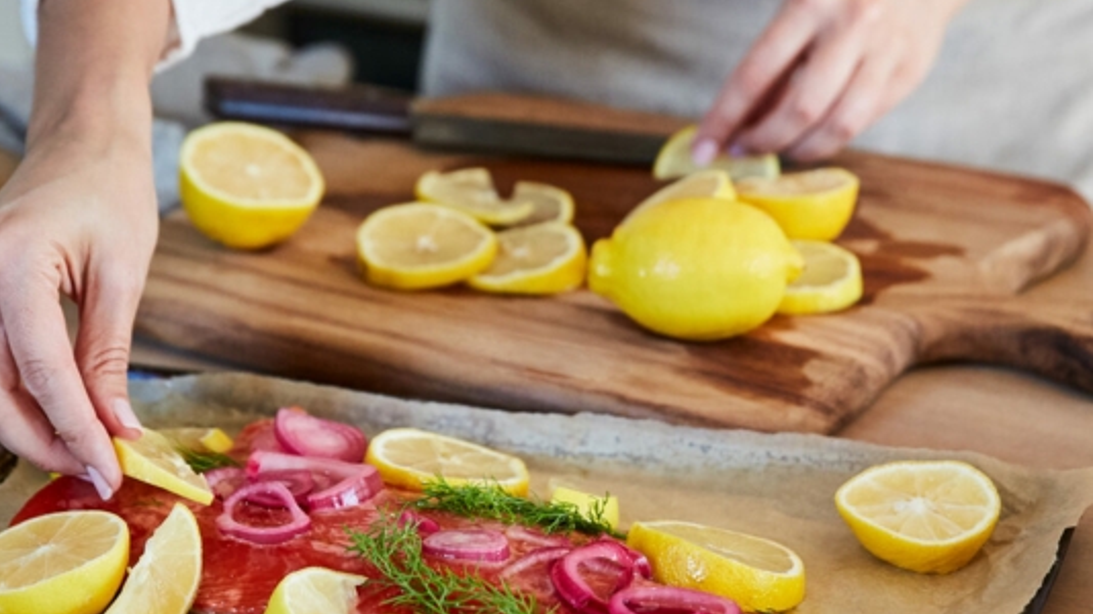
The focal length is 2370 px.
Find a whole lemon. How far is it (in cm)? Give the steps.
Pixel: (696, 269)
Edges: (590, 271), (801, 267)
Apparent span = sqrt((801 - 590)^2 + (271 - 267)^2) = 211 px
Real span ≈ 9.1 cm
Distance from the camera = focal length * real span / apparent span = 2370 * 9.1 / 211 = 102.2 cm
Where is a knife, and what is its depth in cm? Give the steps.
Pixel: (451, 117)
Edges: (205, 97), (676, 129)
Apparent span = sqrt((676 - 205)^2 + (129 - 97)^2) = 472 px
Real span ≈ 25.6 cm
Distance from the camera = focal length * real span / apparent span = 2370 * 25.6 / 472 = 128.5 cm
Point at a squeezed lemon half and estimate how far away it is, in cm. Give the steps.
Pixel: (246, 183)
Edges: (179, 162), (318, 203)
Apparent span = sqrt((318 - 179)^2 + (203 - 162)^2) = 145 px
Real span ≈ 6.9 cm
Distance from the camera = focal length * real span / apparent span = 2370 * 6.9 / 145 = 112.8 cm
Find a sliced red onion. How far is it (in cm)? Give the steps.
Pixel: (668, 602)
Edges: (608, 610), (739, 612)
Apparent span = sqrt((739 - 608)^2 + (612 - 610)^2) = 131 px
Real span ≈ 4.6 cm
Distance from the camera = focal length * real span / apparent span = 2370 * 4.6 / 131 = 83.2 cm
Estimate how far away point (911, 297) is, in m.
1.080
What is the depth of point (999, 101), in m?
1.323
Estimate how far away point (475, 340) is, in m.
1.036
